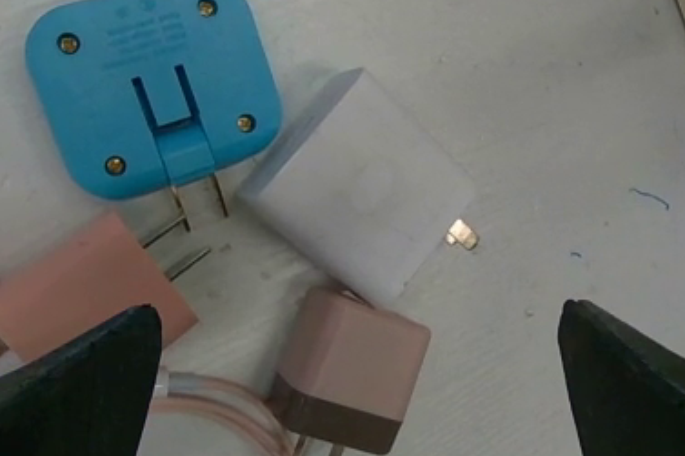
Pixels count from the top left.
Question: In Hebrew reading order, which of the blue adapter or the brown charger would be read last?
Answer: the blue adapter

Question: If I widen the canvas only on the side opposite where the blue adapter lies relative to the gripper, do I extend the right or left edge?
Answer: right

Question: If pixel rows were numbered from the bottom of the photo upward, which of the brown charger or the blue adapter would sit on a higher-numbered row?
Answer: the blue adapter

Question: In top-left-origin pixel coordinates, is the y of the blue adapter minus the y of the brown charger negative or positive?
Answer: negative

